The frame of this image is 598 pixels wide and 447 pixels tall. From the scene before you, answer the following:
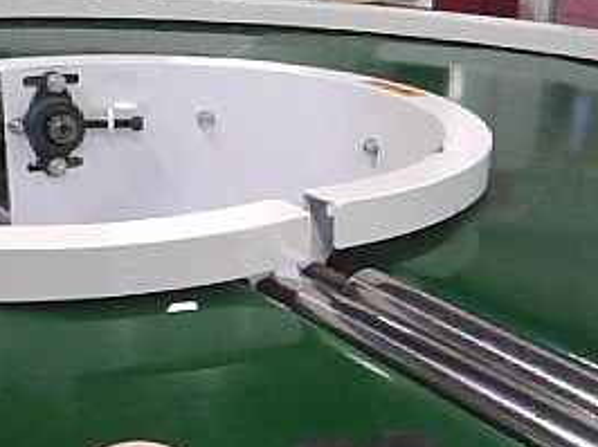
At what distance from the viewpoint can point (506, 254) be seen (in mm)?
757

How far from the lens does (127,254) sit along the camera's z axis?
0.640m

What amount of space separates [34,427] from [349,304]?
0.710ft

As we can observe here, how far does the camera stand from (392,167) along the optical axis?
105.4cm

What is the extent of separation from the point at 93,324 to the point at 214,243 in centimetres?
8.7

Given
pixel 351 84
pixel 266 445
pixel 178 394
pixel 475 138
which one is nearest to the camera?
pixel 266 445

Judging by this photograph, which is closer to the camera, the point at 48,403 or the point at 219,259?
the point at 48,403

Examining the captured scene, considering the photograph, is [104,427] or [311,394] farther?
[311,394]

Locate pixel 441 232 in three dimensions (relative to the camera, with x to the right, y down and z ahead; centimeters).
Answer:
(10.5, 0.6, 80.6)

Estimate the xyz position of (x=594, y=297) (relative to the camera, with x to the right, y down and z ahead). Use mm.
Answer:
(187, 47, 690)

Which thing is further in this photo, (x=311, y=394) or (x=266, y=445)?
(x=311, y=394)

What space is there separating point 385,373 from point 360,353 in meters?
0.027

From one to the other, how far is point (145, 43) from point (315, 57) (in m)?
0.240

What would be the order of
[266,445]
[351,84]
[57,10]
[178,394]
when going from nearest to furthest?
[266,445] → [178,394] → [351,84] → [57,10]

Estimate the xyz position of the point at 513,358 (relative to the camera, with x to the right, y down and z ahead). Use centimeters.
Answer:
(11.7, 7.4, 59.8)

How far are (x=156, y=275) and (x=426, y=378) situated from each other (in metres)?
0.174

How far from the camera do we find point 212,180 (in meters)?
1.187

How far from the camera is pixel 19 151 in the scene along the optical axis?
1143mm

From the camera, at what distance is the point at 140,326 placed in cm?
61.9

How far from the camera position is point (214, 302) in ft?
2.160

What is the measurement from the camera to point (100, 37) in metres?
1.565

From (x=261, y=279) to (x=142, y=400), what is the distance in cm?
17.1

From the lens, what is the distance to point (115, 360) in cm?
58.0
